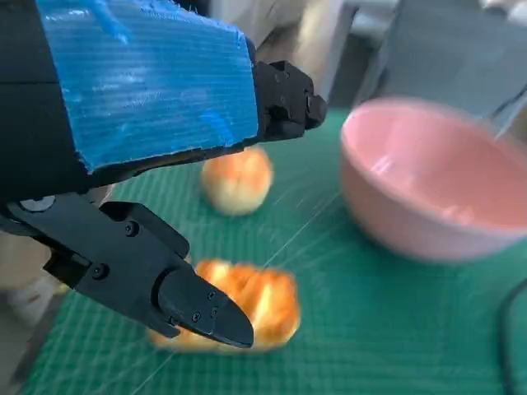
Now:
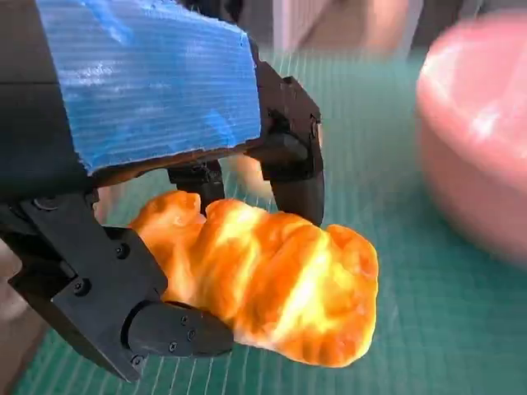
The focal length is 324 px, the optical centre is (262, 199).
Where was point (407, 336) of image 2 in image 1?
[335, 310]
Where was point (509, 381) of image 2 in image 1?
[396, 332]
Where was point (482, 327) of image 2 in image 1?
[381, 301]
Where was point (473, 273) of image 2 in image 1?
[376, 267]
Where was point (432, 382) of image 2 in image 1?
[352, 337]
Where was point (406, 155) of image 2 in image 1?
[330, 184]
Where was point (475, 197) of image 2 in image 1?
[375, 212]
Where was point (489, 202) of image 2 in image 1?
[382, 215]
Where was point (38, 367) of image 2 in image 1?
[47, 354]
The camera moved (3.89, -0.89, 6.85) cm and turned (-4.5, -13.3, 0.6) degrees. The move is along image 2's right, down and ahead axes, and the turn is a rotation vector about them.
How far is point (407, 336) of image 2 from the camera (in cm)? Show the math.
Same point in image 1: (335, 310)
Lens distortion: small
With the camera's turn undone = (335, 310) rotated by (4.5, 13.3, -0.6) degrees = (418, 289)
Disparity in y = 289 - 336 = -47 px
Pixels from centre = 289 - 199 = 90 px
Depth = (focal length * move down - pixels from centre * move ahead) / disparity = (324 * (-0.89) - 90 * 6.85) / (-47) = (-288.36 - 616.5) / (-47) = -904.86 / (-47) = 19.3 cm
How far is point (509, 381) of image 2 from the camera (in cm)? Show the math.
Same point in image 1: (396, 332)
Lens distortion: small
With the camera's turn undone = (396, 332) rotated by (4.5, 13.3, -0.6) degrees = (491, 317)
Disparity in y = 317 - 381 = -64 px
Pixels from centre = 317 - 199 = 118 px
Depth = (focal length * move down - pixels from centre * move ahead) / disparity = (324 * (-0.89) - 118 * 6.85) / (-64) = (-288.36 - 808.3) / (-64) = -1096.66 / (-64) = 17.1 cm
